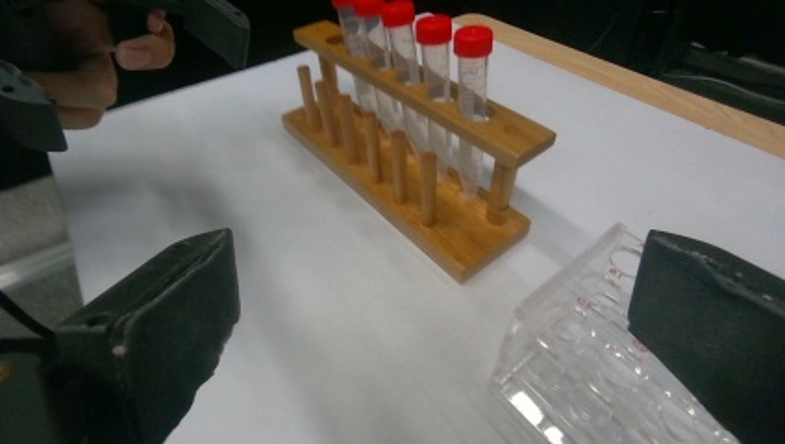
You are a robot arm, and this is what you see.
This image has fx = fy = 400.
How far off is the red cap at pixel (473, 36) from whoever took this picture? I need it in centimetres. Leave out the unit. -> 21.1
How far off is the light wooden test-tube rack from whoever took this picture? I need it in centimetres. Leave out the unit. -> 27.4
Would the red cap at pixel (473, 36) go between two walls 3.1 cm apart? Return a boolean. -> True
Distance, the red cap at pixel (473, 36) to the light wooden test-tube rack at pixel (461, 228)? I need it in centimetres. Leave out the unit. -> 12.0
